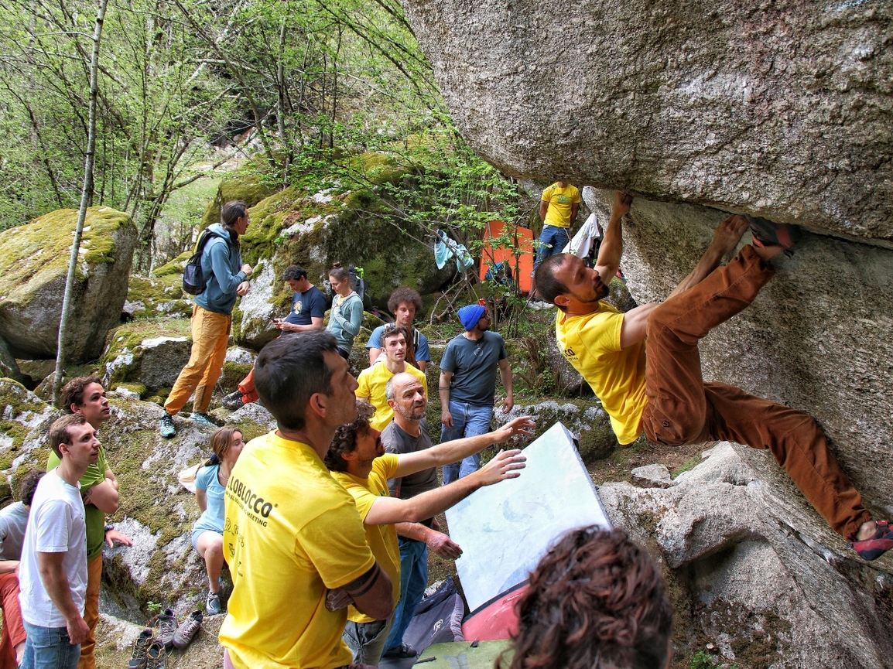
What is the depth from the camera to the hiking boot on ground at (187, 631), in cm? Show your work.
Edge pixels: (200, 609), (176, 647)
True span across the view: about 34.6 cm
Span in pixels = sqrt((200 - 176)^2 + (647 - 609)^2) = 45 px
Focal length: about 650 px
Depth = focal length * true span / span in pixels = 650 * 34.6 / 45 = 499.8 cm
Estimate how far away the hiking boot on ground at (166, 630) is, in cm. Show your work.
Edge pixels: (167, 608), (167, 648)
True span across the view: about 32.1 cm
Span in pixels = 648 - 608 = 40 px
Depth = focal length * true span / span in pixels = 650 * 32.1 / 40 = 521.6 cm
